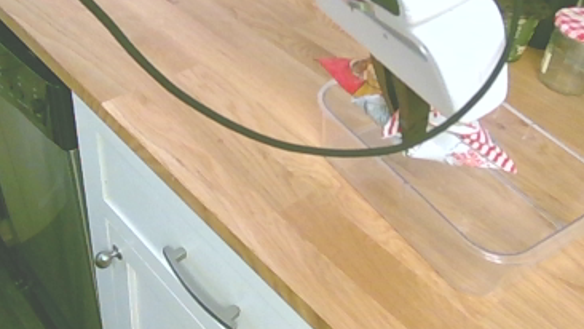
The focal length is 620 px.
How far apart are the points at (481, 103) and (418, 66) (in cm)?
4.5
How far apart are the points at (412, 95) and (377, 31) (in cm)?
6.4
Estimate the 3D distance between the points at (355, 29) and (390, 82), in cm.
4.8
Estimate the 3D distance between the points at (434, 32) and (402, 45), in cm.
5.8
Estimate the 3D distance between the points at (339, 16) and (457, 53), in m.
0.15
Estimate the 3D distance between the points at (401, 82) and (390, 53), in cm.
3.5
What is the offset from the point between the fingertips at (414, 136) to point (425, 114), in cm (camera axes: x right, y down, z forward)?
0.3, -1.9, -2.8
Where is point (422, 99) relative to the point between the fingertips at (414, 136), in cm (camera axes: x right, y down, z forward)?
-0.3, -3.0, -4.3
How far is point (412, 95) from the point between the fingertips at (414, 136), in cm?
6.4
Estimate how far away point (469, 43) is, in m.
0.35
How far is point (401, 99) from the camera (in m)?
0.47
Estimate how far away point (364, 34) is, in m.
0.45
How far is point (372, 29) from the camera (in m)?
0.43
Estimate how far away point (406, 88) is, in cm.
45.2
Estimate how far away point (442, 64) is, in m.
0.35
